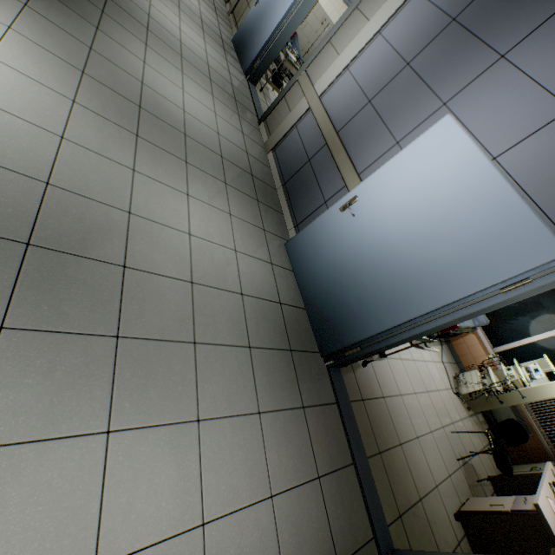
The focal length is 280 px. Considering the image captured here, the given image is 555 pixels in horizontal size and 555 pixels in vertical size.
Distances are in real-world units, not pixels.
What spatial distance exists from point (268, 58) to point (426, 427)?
23.1 feet

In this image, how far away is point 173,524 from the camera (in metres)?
1.39

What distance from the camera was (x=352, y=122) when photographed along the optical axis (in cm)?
343

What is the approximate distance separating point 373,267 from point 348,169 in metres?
1.32

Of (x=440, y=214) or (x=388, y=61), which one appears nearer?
(x=440, y=214)

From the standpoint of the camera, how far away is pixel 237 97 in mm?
4980

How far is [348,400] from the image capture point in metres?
2.82

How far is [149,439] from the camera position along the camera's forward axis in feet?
4.91

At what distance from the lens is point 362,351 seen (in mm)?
2646

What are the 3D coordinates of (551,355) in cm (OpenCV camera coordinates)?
(529, 152, 537)

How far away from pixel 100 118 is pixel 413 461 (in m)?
4.69

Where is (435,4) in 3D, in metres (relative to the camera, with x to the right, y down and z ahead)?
(1.68, -2.90, 2.95)

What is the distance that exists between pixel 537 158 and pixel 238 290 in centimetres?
252

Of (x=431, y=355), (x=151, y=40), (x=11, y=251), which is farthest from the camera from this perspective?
(x=431, y=355)

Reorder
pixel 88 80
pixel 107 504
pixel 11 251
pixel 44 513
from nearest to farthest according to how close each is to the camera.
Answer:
pixel 44 513, pixel 107 504, pixel 11 251, pixel 88 80

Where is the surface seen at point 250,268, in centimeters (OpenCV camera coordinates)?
(-28, -9, 282)

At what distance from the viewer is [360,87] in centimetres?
347

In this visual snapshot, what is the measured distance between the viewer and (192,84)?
398 cm

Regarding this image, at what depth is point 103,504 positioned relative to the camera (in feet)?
4.11

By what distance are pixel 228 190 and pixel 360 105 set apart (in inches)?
76.0

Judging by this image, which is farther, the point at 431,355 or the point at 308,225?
the point at 431,355

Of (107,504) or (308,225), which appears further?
(308,225)

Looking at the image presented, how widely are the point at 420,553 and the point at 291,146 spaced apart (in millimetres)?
4679
